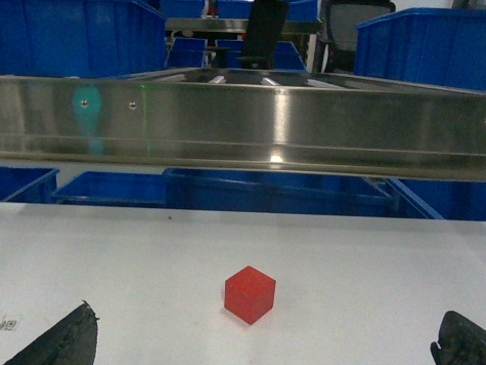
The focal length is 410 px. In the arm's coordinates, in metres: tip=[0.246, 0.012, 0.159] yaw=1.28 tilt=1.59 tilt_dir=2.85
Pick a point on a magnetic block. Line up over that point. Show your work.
Magnetic block: at (250, 293)
Where the gripper would land: below the picture
Error right in the picture ~ 0.010 m
Error up in the picture ~ 0.227 m
Picture right, in the arm's axes = (cos(yaw), sin(yaw)) = (cos(1.28), sin(1.28)) = (0.287, 0.958)
Picture up, in the arm's axes = (-sin(yaw), cos(yaw)) = (-0.958, 0.287)
Move = error right * picture right + error up * picture up = 0.010 * (0.287, 0.958) + 0.227 * (-0.958, 0.287) = (-0.215, 0.075) m
New position = tip + move = (0.246, 0.012) + (-0.215, 0.075) = (0.031, 0.087) m
Distance to move = sqrt((-0.215)**2 + 0.075**2) = 0.228 m
Already lined up (within 0.02 m)? 0.228 >= 0.02, so no
